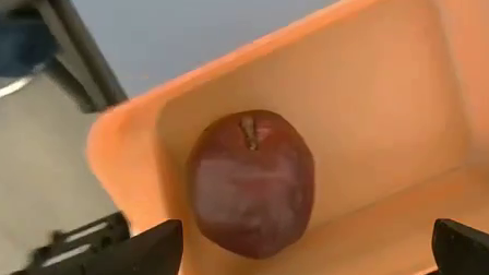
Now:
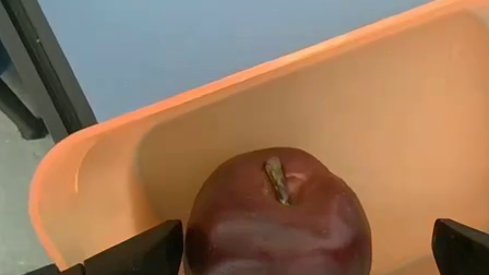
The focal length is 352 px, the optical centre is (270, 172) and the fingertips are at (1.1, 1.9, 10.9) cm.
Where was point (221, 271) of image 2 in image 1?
[207, 194]
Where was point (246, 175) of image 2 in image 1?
[226, 130]
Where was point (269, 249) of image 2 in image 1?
[240, 179]
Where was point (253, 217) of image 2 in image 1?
[230, 159]
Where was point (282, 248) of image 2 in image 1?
[248, 178]
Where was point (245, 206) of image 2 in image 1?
[224, 152]
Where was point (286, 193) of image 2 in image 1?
[255, 142]
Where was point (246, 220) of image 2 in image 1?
[225, 161]
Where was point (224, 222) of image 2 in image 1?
[208, 162]
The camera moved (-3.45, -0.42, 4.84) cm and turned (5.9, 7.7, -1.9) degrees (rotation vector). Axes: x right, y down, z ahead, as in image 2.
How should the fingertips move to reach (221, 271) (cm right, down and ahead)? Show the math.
Same point in image 1: (207, 194)
Lens distortion: small
Corrected for the turn = (207, 194) rotated by (-5.9, -7.7, 1.9) degrees = (154, 229)
Disparity in x = 154 - 221 = -67 px
Pixels from centre = 154 - 270 = -116 px
Depth = (focal length * move right - pixels from centre * move ahead) / disparity = (352 * (-3.45) - (-116) * 4.84) / (-67) = (-1214.4 - (-561.44)) / (-67) = -652.96 / (-67) = 9.7 cm
Right of the camera = (x - centre x) * depth / focal length = (221 - 270) * 9.7 / 352 = -1.4 cm
Down from the camera = (y - centre y) * depth / focal length = (271 - 172) * 9.7 / 352 = 2.7 cm
From the fingertips = (right, down, depth) - fingertips = (-1.4, 2.7, 9.7) - (1.1, 1.9, 10.9) = (-2.5, 0.8, -1.2) cm
Would closing now pinch that exact spot? maybe
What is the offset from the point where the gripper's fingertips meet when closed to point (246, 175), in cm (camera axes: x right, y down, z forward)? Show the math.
Same point in image 1: (226, 130)
Lens distortion: small
Corrected for the turn = (226, 130) rotated by (-5.9, -7.7, 1.9) degrees = (178, 164)
Disparity in x = 178 - 246 = -68 px
Pixels from centre = 178 - 270 = -92 px
Depth = (focal length * move right - pixels from centre * move ahead) / disparity = (352 * (-3.45) - (-92) * 4.84) / (-68) = (-1214.4 - (-445.28)) / (-68) = -769.12 / (-68) = 11.3 cm
Right of the camera = (x - centre x) * depth / focal length = (246 - 270) * 11.3 / 352 = -0.8 cm
Down from the camera = (y - centre y) * depth / focal length = (175 - 172) * 11.3 / 352 = 0.1 cm
From the fingertips = (right, down, depth) - fingertips = (-0.8, 0.1, 11.3) - (1.1, 1.9, 10.9) = (-1.9, -1.8, 0.4) cm
Would closing now pinch that exact spot? maybe
